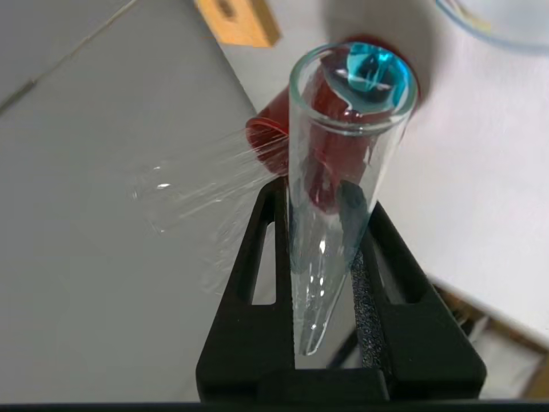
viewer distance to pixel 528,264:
291 millimeters
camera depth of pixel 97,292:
410 millimeters
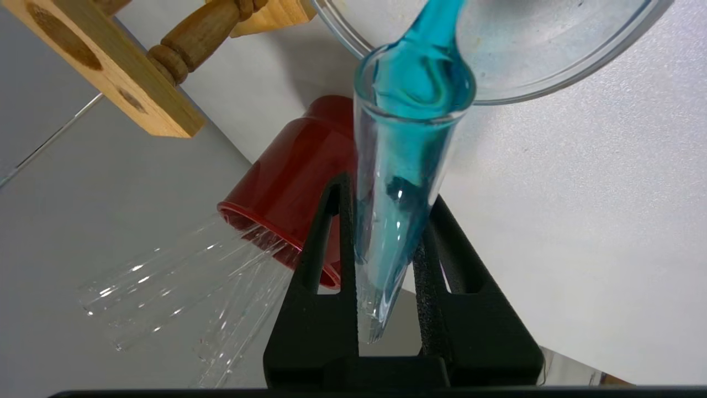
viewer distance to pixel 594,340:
299 millimeters
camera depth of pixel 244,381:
469 millimeters
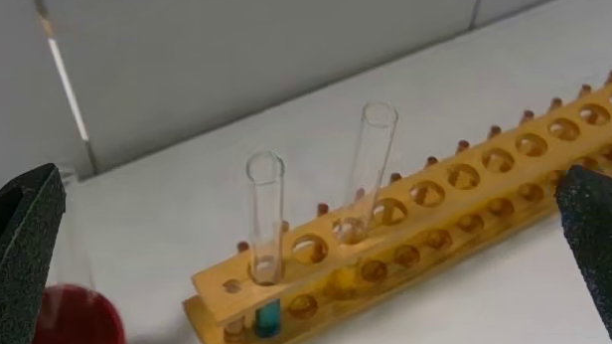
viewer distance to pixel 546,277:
488 millimeters
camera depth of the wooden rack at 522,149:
468 millimeters
